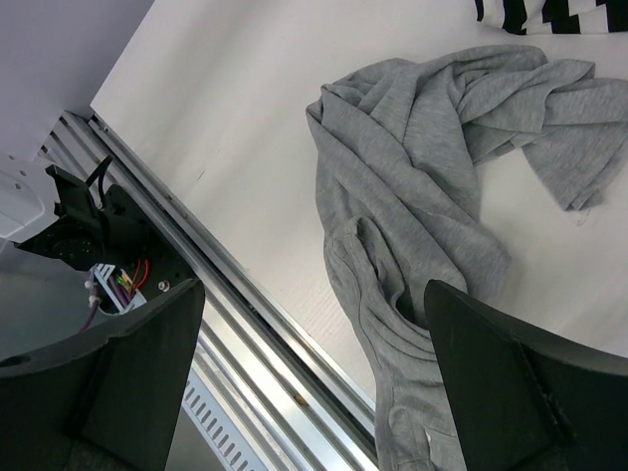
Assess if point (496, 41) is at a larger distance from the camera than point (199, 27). no
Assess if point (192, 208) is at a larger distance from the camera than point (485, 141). yes
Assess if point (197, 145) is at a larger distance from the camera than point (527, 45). yes
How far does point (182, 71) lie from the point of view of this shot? 54.1 cm
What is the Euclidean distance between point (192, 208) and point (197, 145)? 8.3 cm
